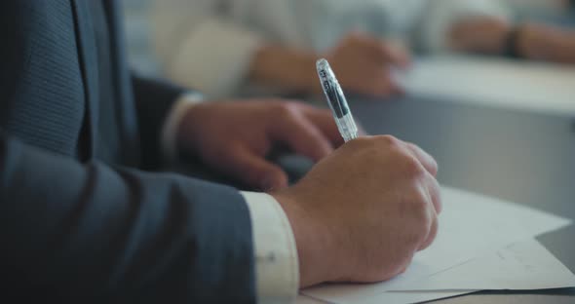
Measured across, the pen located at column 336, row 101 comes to 1.2cm.
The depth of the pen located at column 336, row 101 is 62.0cm.
